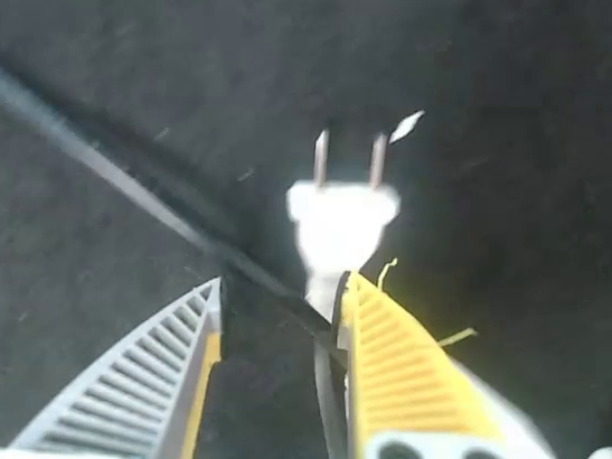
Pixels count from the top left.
I want to know how far the spot at pixel 542,124 is from the camera.
=> Around 0.133 meters
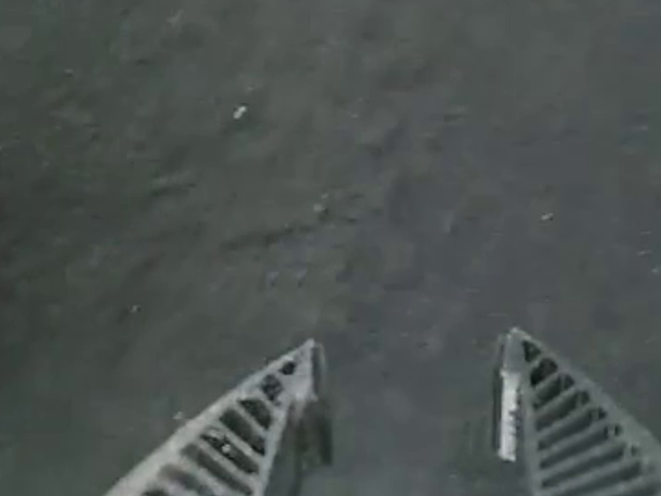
I want to know how far the spot at pixel 430,296 is from the camera.
=> Around 0.206 meters
